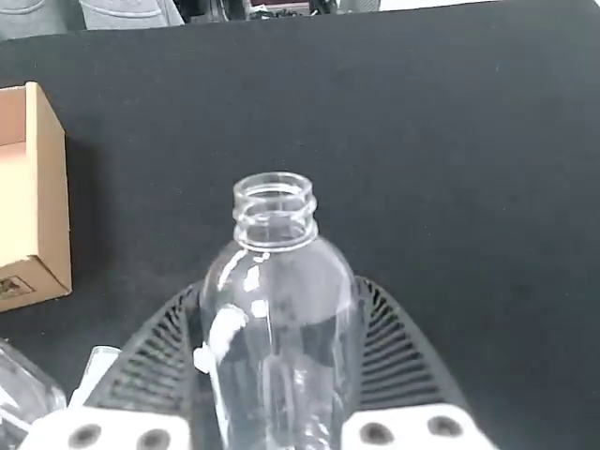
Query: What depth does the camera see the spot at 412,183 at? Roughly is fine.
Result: 315 millimetres.
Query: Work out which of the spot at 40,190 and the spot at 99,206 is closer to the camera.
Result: The spot at 40,190, by the look of it.
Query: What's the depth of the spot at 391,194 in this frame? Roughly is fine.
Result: It's roughly 310 millimetres from the lens.
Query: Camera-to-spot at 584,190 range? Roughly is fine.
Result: The spot at 584,190 sits about 311 millimetres away.
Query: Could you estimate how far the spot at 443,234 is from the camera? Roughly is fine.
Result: Depth: 293 millimetres.
